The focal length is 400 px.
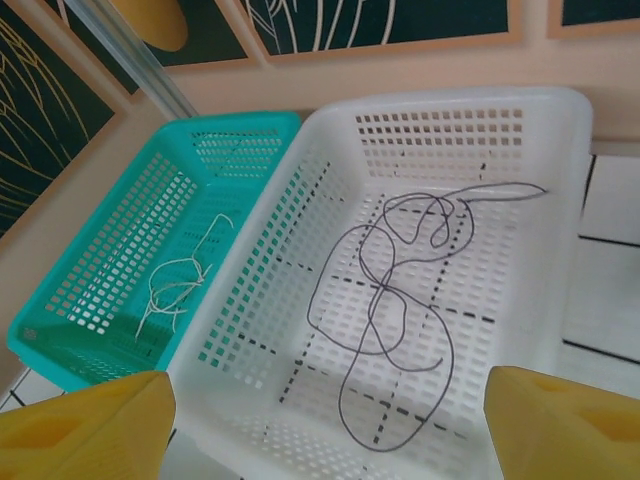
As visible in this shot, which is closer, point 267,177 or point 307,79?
point 267,177

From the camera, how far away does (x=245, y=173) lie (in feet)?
1.861

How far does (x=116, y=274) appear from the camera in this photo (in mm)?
527

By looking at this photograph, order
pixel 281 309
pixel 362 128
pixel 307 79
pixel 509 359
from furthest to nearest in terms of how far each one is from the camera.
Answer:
pixel 307 79 > pixel 362 128 > pixel 281 309 > pixel 509 359

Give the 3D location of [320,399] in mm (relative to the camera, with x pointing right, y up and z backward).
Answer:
(1, -142, -360)

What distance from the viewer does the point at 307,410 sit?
0.360 metres

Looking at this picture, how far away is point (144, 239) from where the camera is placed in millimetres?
555

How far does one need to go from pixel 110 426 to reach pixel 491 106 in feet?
1.207

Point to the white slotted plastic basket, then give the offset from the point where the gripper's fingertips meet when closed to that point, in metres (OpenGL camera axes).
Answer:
(560,110), offset (0.189, 0.141, -0.218)

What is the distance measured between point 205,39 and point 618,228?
1.855ft

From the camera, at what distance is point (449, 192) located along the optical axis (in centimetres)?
42.4

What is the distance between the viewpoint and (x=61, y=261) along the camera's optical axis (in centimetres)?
48.2

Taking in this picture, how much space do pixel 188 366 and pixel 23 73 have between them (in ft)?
1.737

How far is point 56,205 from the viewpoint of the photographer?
0.628 meters

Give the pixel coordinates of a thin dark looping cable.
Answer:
(383, 289)

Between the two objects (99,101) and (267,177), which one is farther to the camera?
(99,101)

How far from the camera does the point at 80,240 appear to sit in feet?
1.621

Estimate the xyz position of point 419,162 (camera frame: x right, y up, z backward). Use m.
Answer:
(0.108, 0.088, -0.426)

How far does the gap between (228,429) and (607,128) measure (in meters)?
0.451
